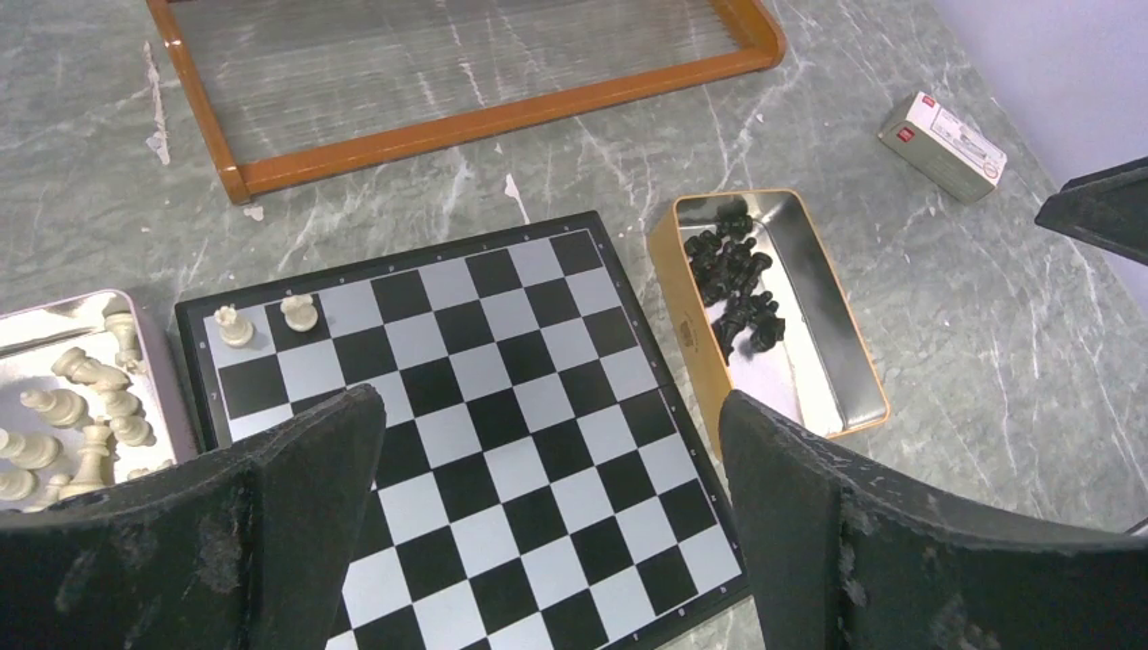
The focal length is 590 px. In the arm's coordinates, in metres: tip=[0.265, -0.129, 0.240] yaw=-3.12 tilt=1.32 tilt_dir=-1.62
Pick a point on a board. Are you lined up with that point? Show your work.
Board: at (547, 540)
Going straight down, the gripper lands at: (462, 504)
Gap right in the image: about 0.051 m
Gap up in the image: about -0.018 m
Image right, in the arm's axes = (cos(yaw), sin(yaw)) = (cos(-3.12), sin(-3.12)) = (-1.000, -0.022)
Image up, in the arm's axes = (-sin(yaw), cos(yaw)) = (0.022, -1.000)
Move = gap right * image right + gap up * image up = 0.051 * (-1.000, -0.022) + (-0.018) * (0.022, -1.000) = (-0.051, 0.017) m
Target = tip + move = (0.265, -0.129) + (-0.051, 0.017) = (0.214, -0.112) m
Distance to move = sqrt((-0.051)^2 + 0.017^2) = 0.054 m
Lined up (within 0.02 m)? 0.054 >= 0.02, so no
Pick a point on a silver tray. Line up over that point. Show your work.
Silver tray: at (41, 331)
Going straight down, the gripper lands at: (462, 504)
Gap right in the image: about -0.231 m
Gap up in the image: about 0.076 m
Image right, in the arm's axes = (cos(yaw), sin(yaw)) = (cos(-3.12), sin(-3.12)) = (-1.000, -0.022)
Image up, in the arm's axes = (-sin(yaw), cos(yaw)) = (0.022, -1.000)
Move = gap right * image right + gap up * image up = -0.231 * (-1.000, -0.022) + 0.076 * (0.022, -1.000) = (0.233, -0.071) m
Target = tip + move = (0.265, -0.129) + (0.233, -0.071) = (0.498, -0.200) m
Distance to move = sqrt(0.233^2 + (-0.071)^2) = 0.244 m
Lined up before the move (within 0.02 m)? 0.244 >= 0.02, so no
